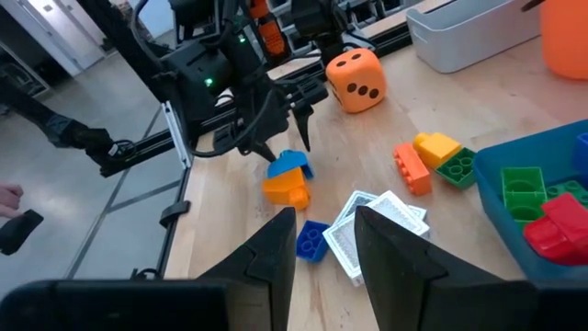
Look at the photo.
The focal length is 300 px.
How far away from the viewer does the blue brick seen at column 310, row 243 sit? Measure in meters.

0.345

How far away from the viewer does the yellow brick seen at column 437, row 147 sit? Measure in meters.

0.355

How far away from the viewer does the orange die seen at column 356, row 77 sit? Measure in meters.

0.473

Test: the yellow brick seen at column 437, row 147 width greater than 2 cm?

Yes.

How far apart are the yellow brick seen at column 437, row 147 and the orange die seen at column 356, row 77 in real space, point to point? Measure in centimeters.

18.3

